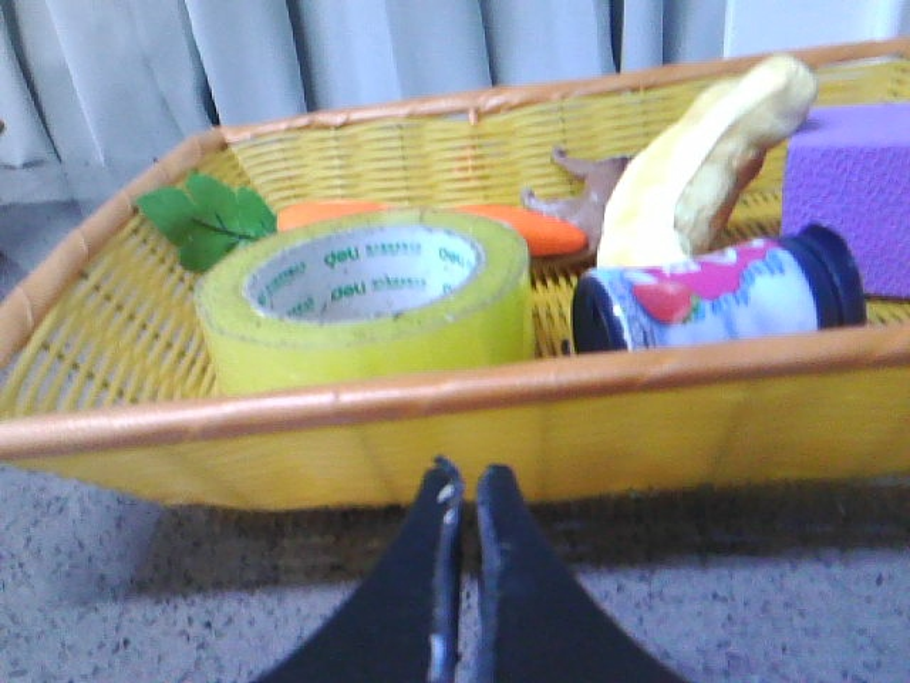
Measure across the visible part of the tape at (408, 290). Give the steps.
True span ≈ 10.1 cm
Opposite edges: (199, 314), (527, 278)
Apparent span = √((527 − 199)² + (314 − 278)²) = 330 px
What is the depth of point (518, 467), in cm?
18.0
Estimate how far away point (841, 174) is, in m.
0.261
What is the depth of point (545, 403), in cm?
15.1
